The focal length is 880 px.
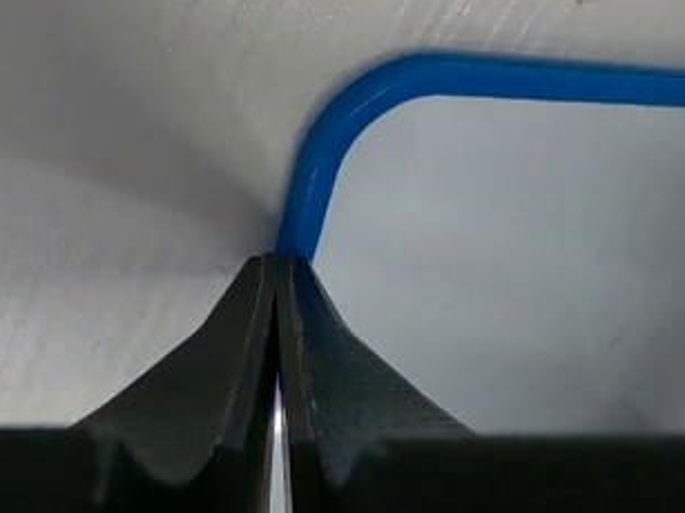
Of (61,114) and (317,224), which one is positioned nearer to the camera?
(61,114)

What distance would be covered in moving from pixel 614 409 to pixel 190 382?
0.521ft

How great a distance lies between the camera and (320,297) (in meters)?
0.12

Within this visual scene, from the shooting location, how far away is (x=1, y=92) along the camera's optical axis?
11.7 centimetres

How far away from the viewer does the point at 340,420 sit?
0.265 feet

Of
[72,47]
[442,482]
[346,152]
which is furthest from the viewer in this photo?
[346,152]

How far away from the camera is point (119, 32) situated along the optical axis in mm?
118

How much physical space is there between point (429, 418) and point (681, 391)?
168 mm

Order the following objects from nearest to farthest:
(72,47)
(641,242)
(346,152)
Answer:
1. (72,47)
2. (346,152)
3. (641,242)

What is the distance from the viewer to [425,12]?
0.14 meters

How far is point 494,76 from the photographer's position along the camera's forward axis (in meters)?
0.15

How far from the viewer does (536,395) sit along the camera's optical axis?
0.683 feet

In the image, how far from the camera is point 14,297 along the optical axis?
0.451 feet

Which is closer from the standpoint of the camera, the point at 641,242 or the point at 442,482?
the point at 442,482

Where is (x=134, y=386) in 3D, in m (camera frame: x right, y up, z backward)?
(-0.021, -0.013, -0.089)

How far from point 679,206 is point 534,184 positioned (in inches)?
1.59

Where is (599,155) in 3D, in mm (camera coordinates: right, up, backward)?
(49, 20, -169)

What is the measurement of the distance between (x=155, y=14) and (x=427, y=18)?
0.04 m

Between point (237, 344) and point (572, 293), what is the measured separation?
0.11 metres

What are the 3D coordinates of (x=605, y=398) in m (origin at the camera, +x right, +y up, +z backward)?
(0.063, -0.034, -0.220)

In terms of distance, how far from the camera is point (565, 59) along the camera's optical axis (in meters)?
0.15

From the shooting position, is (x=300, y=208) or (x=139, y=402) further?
(x=300, y=208)

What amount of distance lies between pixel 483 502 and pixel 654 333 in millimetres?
191
